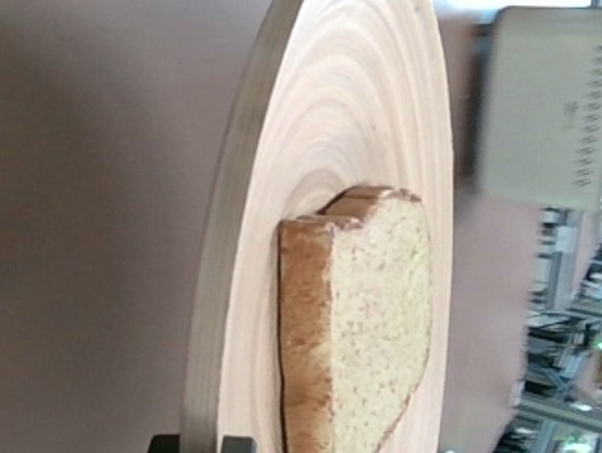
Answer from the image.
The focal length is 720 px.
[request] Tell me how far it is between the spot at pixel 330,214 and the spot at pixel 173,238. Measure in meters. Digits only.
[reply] 0.164
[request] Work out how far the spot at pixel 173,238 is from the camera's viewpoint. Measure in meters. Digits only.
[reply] 0.416
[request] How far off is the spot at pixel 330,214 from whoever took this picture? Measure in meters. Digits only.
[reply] 0.277
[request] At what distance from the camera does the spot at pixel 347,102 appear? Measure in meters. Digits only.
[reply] 0.275
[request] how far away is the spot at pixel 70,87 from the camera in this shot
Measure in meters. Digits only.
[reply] 0.327
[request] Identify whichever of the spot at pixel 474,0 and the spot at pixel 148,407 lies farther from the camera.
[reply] spot at pixel 474,0
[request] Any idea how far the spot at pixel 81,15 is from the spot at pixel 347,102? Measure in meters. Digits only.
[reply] 0.139
